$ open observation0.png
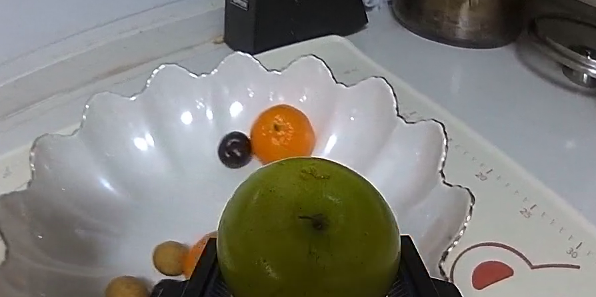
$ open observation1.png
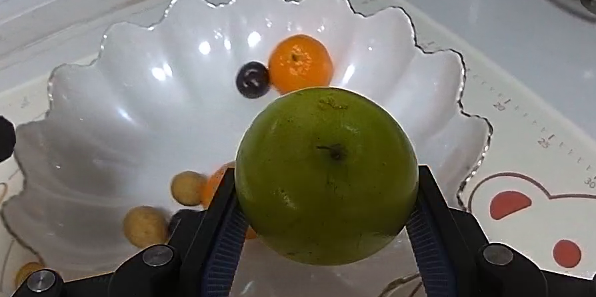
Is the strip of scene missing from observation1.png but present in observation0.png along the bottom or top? top
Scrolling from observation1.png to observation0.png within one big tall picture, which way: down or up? up
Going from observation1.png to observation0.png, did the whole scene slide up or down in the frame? down
